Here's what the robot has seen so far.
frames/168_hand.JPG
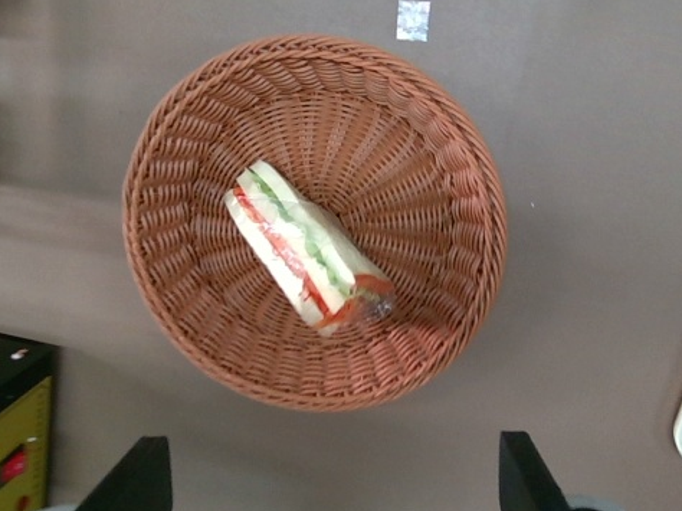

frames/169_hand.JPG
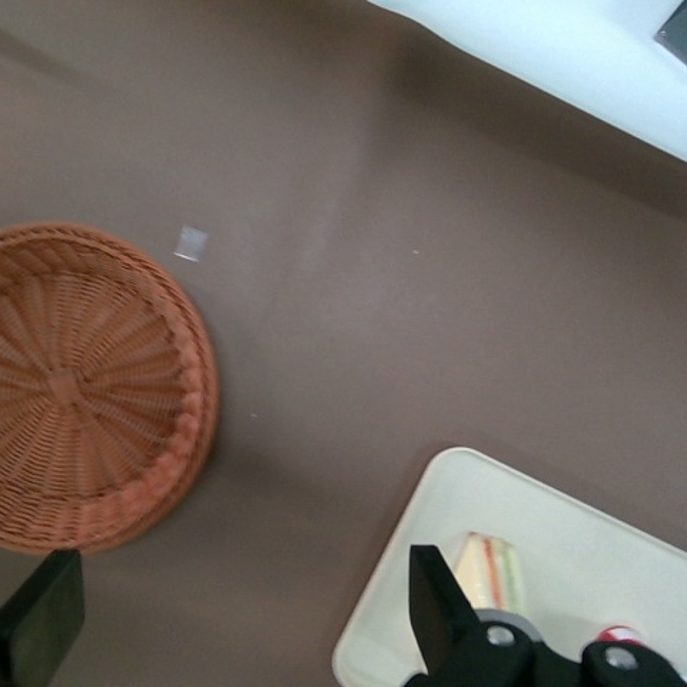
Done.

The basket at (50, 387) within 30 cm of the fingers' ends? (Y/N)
N
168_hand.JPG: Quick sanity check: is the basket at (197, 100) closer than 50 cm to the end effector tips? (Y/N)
Y
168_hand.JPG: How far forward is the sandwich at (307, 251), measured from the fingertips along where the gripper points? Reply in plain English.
23 cm.
